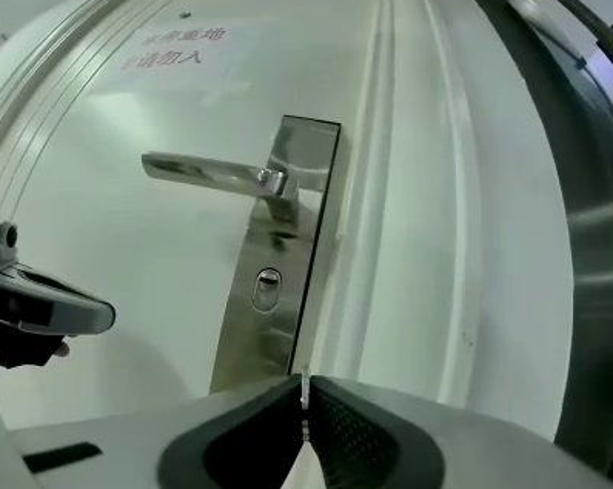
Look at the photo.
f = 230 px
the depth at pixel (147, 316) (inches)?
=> 7.9
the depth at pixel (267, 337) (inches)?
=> 7.5
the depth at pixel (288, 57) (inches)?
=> 12.2
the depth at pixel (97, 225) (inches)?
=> 8.9
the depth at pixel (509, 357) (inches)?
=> 6.1
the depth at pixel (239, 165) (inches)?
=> 6.6
